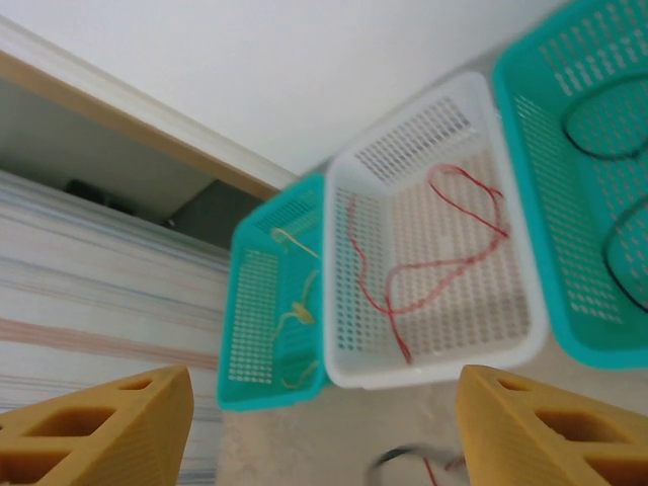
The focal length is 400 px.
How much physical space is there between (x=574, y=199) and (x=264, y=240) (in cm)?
54.7

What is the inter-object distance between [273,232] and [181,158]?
22.8 cm

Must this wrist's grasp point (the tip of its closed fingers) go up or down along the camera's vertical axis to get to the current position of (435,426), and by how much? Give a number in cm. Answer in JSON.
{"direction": "down", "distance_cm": 18.8}

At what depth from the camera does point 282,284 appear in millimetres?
796

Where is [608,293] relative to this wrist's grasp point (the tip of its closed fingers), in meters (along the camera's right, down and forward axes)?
(0.266, 0.015, 0.274)

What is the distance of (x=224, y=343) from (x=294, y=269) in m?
0.191

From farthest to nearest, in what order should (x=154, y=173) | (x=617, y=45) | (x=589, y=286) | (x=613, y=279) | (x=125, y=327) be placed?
(x=154, y=173) > (x=125, y=327) > (x=617, y=45) > (x=613, y=279) > (x=589, y=286)

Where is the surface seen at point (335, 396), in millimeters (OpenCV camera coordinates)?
(21, 238, 607)

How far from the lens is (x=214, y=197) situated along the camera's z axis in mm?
3325

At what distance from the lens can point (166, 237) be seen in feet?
2.956

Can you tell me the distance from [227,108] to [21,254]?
46.3 cm

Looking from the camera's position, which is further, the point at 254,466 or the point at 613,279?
the point at 254,466

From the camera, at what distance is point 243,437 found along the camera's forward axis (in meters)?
0.740

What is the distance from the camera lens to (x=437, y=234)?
1.812 ft

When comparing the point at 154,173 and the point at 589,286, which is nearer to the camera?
the point at 589,286

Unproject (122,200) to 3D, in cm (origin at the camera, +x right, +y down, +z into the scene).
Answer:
(-181.7, -36.0, 361.2)

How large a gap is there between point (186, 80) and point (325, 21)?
234 mm

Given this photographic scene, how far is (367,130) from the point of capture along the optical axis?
0.683 metres

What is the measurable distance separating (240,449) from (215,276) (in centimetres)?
40.2

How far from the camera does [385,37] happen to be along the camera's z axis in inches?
20.46

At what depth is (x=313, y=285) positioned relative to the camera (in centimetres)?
72.1

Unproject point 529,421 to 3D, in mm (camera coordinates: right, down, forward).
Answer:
(35, 30, 66)

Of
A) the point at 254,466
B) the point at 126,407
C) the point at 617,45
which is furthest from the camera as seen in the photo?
the point at 254,466

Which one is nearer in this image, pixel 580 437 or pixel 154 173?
pixel 580 437

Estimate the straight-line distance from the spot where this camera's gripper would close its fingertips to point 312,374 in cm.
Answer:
58.1

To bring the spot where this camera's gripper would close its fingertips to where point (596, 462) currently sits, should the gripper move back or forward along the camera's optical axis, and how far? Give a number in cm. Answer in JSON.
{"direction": "back", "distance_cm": 3.5}

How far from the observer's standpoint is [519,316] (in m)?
0.436
